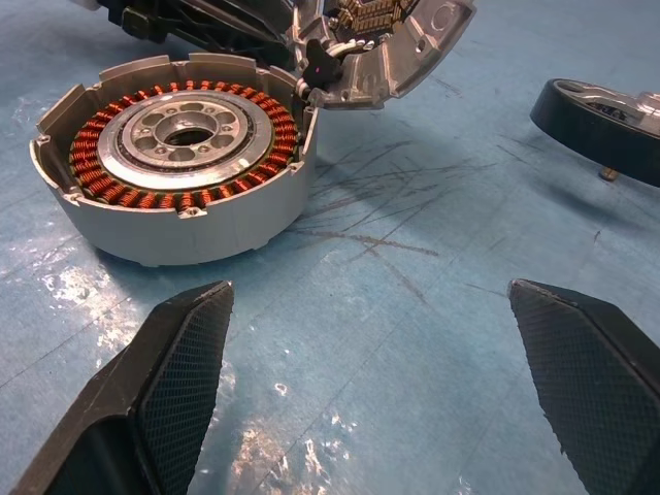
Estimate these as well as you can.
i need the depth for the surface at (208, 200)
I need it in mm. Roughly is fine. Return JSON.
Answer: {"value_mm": 126}
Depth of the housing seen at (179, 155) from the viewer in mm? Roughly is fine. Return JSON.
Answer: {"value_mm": 139}
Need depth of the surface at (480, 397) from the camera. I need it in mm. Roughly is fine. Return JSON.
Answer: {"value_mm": 117}
